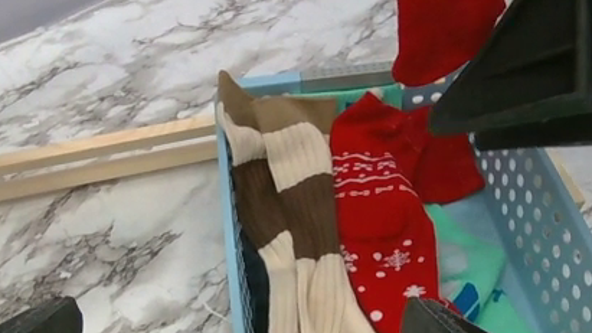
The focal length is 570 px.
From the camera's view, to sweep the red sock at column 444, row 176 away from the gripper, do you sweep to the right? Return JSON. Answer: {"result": "yes"}
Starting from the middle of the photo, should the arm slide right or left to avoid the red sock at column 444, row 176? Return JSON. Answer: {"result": "left"}
